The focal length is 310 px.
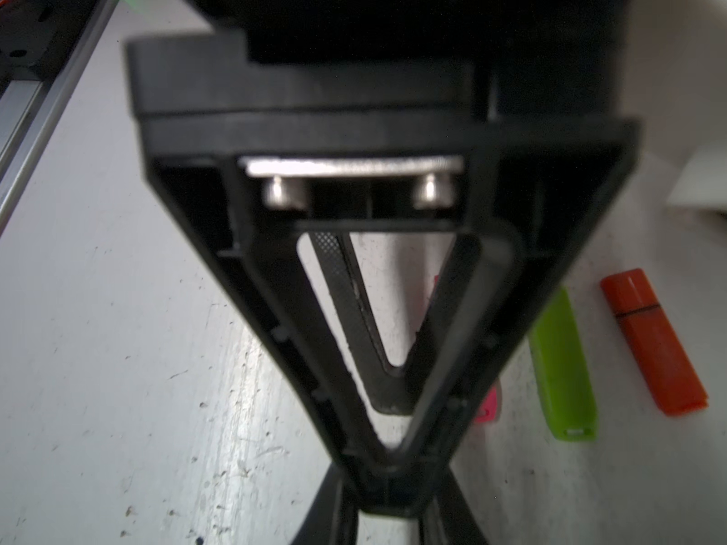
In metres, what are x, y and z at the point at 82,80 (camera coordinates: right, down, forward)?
(-0.183, -0.118, 0.215)

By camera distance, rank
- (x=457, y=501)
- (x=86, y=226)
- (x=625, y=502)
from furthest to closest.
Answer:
(x=86, y=226)
(x=625, y=502)
(x=457, y=501)

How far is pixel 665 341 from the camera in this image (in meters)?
0.117

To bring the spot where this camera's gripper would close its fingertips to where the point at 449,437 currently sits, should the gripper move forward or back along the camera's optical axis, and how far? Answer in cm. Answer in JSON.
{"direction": "back", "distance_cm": 3.5}

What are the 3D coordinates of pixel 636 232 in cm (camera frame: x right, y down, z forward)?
(13.4, -1.8, 14.0)

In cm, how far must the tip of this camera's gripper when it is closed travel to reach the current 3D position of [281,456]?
5.7

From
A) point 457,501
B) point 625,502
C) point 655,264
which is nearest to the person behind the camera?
point 457,501

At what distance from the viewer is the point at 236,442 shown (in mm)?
133

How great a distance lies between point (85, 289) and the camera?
16.5 cm

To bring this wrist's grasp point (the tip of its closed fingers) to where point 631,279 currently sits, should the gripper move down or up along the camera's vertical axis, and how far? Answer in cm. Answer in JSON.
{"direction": "up", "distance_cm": 4.7}

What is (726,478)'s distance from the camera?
0.107 meters

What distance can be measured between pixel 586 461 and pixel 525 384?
3.3 centimetres

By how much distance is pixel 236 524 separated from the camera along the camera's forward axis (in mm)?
123

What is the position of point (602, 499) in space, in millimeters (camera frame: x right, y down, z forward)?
(91, 81, 110)

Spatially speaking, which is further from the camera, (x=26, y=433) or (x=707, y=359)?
(x=26, y=433)

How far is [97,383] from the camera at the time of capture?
148mm

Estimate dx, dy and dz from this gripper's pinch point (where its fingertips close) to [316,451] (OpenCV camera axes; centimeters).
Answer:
(-2.7, 1.8, 3.2)

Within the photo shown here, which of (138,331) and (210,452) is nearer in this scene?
(210,452)

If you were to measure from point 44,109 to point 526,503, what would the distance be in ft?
1.089

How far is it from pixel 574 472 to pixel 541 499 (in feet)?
0.054

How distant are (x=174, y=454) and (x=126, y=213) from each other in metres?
0.120

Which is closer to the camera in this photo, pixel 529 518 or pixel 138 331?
pixel 529 518

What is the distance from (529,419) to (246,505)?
0.386 feet

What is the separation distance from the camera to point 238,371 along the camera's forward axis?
142 millimetres

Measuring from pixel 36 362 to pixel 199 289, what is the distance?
0.078 m

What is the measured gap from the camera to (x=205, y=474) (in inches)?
5.13

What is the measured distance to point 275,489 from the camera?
0.125 m
